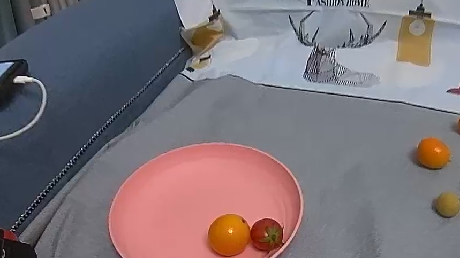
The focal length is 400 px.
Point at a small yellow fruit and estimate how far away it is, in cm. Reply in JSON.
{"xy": [448, 203], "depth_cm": 39.0}
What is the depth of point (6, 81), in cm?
35.1
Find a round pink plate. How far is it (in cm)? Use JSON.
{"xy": [165, 205], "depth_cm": 42.7}
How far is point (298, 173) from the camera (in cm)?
46.8
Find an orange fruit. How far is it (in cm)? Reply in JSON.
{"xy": [228, 232], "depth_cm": 36.4}
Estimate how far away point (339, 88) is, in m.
0.602
